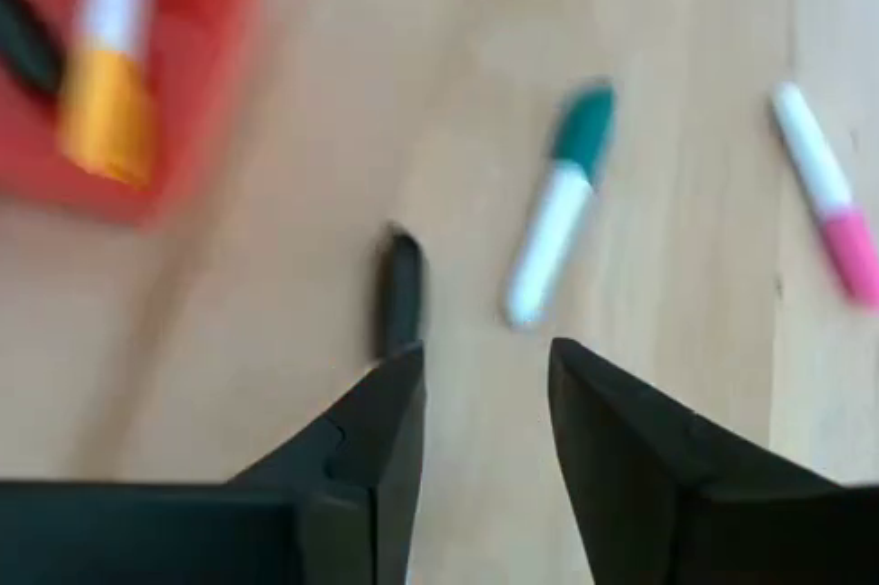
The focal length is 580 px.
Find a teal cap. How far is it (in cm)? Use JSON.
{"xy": [589, 116], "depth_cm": 19.0}
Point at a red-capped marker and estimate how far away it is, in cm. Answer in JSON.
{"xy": [841, 221], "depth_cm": 21.5}
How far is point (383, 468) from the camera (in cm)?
6.2
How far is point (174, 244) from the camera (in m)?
0.151
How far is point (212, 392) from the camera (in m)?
0.145
